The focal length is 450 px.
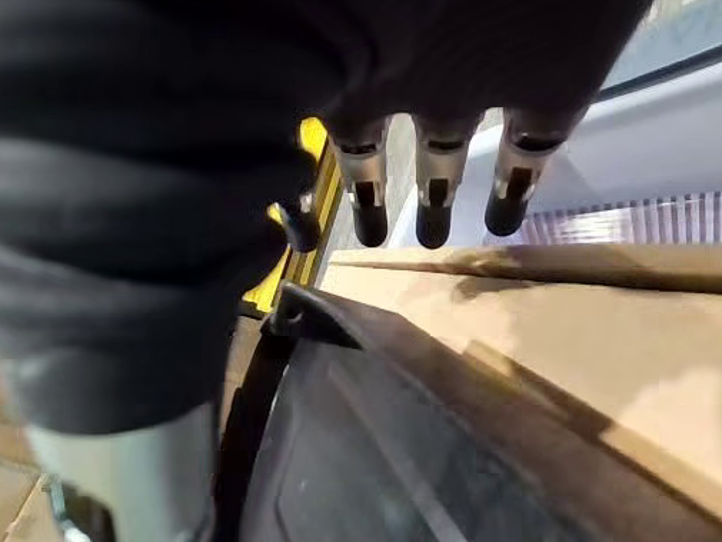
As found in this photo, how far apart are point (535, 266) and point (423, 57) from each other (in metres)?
0.087

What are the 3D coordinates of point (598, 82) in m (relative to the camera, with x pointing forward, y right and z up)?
(0.092, 0.047, 0.037)

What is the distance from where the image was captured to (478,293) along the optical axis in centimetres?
16.1

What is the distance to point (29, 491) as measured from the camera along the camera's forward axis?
1.015 metres

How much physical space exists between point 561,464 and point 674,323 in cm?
4.4

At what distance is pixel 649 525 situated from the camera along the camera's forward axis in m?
0.077

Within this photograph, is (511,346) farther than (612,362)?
Yes

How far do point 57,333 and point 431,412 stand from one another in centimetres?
11.0

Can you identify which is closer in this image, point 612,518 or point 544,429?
point 612,518

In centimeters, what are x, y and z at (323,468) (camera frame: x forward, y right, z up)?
(19.5, -1.7, -9.0)

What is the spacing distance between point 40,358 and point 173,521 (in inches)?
2.05

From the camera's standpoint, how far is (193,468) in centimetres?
9.1

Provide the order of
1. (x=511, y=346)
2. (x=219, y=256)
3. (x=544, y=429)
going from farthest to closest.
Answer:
(x=511, y=346)
(x=544, y=429)
(x=219, y=256)

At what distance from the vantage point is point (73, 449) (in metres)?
0.078

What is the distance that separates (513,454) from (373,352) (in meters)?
0.046

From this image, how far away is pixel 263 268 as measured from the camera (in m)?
0.077

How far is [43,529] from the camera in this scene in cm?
99.0

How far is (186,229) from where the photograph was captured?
6.1 cm

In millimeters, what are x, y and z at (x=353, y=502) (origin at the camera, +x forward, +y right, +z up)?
(166, -3, -90)

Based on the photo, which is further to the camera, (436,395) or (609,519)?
(436,395)

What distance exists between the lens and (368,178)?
141 millimetres

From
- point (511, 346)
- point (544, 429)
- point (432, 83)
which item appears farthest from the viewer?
point (511, 346)

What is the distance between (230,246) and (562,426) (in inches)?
3.85
